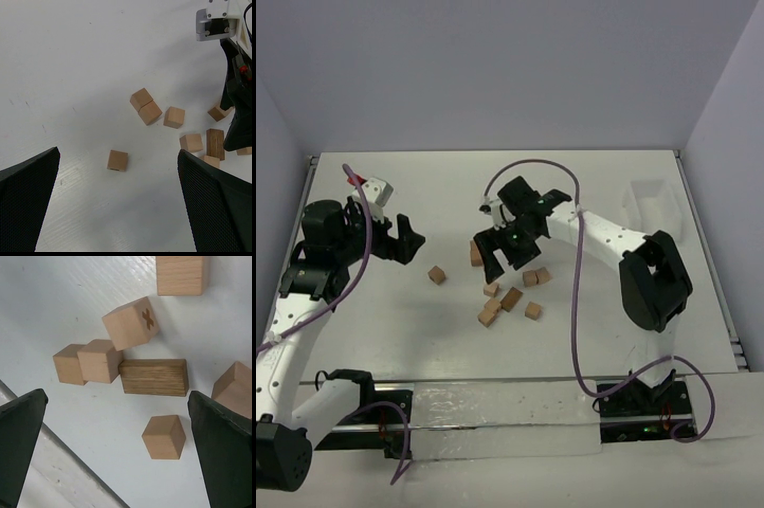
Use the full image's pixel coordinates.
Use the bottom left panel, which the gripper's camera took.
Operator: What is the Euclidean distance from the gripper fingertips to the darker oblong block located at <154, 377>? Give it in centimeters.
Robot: Right now, the darker oblong block located at <154, 377> is 7.6 cm from the gripper tips.
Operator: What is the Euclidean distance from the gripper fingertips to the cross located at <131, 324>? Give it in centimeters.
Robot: Right now, the cross located at <131, 324> is 6.2 cm from the gripper tips.
